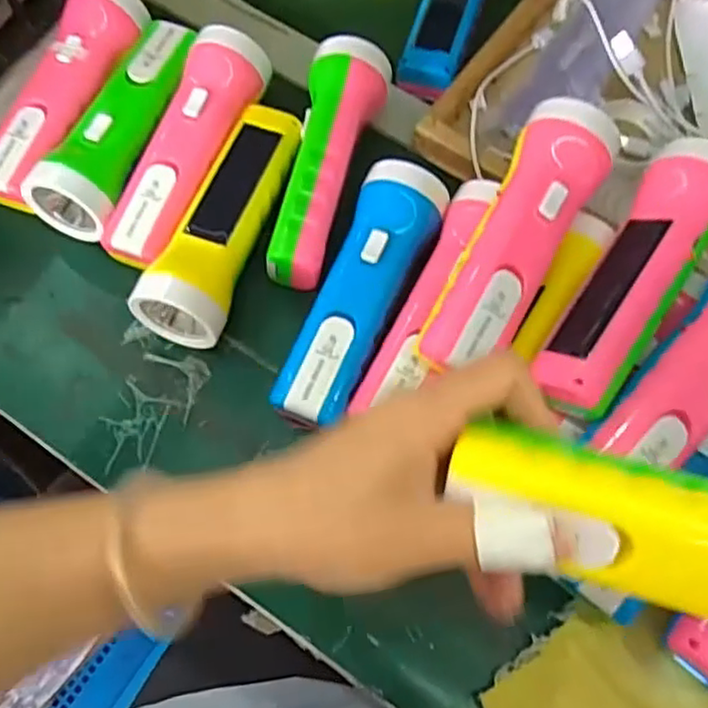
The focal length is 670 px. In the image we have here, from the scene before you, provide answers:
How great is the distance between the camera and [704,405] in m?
0.322

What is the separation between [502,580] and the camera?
246 millimetres

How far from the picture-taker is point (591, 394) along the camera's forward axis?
1.053 feet

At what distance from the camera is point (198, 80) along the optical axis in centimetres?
41.9

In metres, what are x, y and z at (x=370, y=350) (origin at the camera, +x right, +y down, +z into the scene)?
(0.009, -0.002, 0.373)

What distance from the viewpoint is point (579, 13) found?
1.540 feet

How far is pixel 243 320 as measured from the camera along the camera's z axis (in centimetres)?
40.7

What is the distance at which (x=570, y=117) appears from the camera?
356 mm

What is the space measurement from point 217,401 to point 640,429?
23.0 cm

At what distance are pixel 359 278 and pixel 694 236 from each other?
0.584 ft

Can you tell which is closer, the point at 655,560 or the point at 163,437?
the point at 655,560

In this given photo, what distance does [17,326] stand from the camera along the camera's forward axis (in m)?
0.410

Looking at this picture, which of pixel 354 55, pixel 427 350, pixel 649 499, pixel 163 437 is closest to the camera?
pixel 649 499

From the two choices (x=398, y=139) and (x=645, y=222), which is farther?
(x=398, y=139)

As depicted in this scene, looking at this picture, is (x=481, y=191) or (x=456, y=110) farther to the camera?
(x=456, y=110)

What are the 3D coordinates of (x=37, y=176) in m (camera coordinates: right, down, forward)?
(-0.184, -0.103, 0.386)

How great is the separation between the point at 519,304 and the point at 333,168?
14.2cm

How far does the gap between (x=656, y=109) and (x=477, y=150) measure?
12.7cm

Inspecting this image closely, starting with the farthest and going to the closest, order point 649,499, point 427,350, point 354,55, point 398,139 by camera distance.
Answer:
point 398,139, point 354,55, point 427,350, point 649,499

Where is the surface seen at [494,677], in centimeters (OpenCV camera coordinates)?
(7.1, 16.5, 33.9)

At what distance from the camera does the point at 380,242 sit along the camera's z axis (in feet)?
1.262

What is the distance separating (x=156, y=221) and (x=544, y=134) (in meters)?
0.227

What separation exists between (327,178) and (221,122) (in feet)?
0.281
